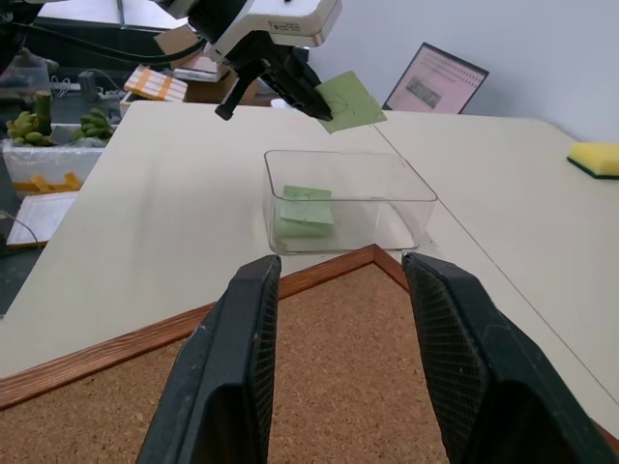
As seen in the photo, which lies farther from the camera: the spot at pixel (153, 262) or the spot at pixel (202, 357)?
The more distant is the spot at pixel (153, 262).
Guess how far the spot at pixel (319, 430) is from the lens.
I'd say 0.200 m.
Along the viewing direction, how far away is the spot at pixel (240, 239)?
Looks like 0.355 m.
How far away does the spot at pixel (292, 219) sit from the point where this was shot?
It's about 0.351 m away.
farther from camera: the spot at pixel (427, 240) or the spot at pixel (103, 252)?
The spot at pixel (427, 240) is farther.
